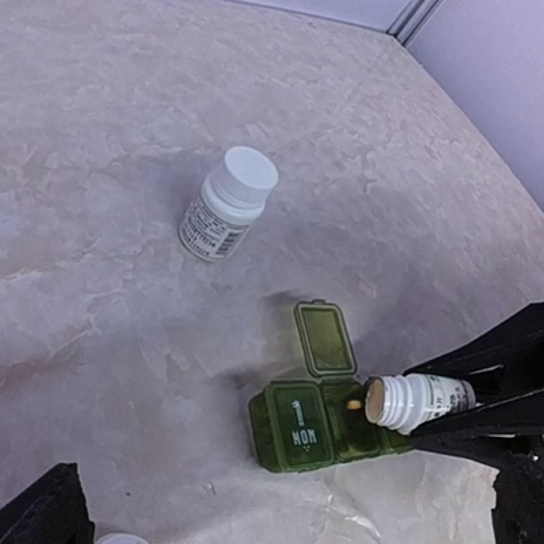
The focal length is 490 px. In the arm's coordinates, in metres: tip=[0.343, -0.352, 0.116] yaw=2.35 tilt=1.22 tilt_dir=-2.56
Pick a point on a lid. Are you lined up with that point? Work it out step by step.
Lid: at (324, 334)
Where the gripper would land if it went straight down: (160, 539)
Offset right in the image ≈ 0.067 m
Offset up in the image ≈ 0.104 m
Image right, in the arm's axes = (cos(yaw), sin(yaw)) = (cos(2.35), sin(2.35)) = (-0.703, 0.711)
Image up, in the arm's axes = (-sin(yaw), cos(yaw)) = (-0.711, -0.703)
Move = offset right * image right + offset up * image up = 0.067 * (-0.703, 0.711) + 0.104 * (-0.711, -0.703) = (-0.121, -0.025) m
New position = tip + move = (0.343, -0.352) + (-0.121, -0.025) = (0.222, -0.377) m
Distance to move = sqrt((-0.121)^2 + (-0.025)^2) = 0.124 m
Lined up (within 0.02 m)? 0.124 >= 0.02, so no
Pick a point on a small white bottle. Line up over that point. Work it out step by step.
Small white bottle: at (235, 190)
Where the gripper would land if it went straight down: (160, 539)
Offset right in the image ≈ 0.002 m
Offset up in the image ≈ 0.146 m
Image right, in the arm's axes = (cos(yaw), sin(yaw)) = (cos(2.35), sin(2.35)) = (-0.703, 0.711)
Image up, in the arm's axes = (-sin(yaw), cos(yaw)) = (-0.711, -0.703)
Move = offset right * image right + offset up * image up = 0.002 * (-0.703, 0.711) + 0.146 * (-0.711, -0.703) = (-0.105, -0.101) m
New position = tip + move = (0.343, -0.352) + (-0.105, -0.101) = (0.238, -0.453) m
Distance to move = sqrt((-0.105)^2 + (-0.101)^2) = 0.146 m
Lined up before the move (within 0.02 m)? 0.146 >= 0.02, so no
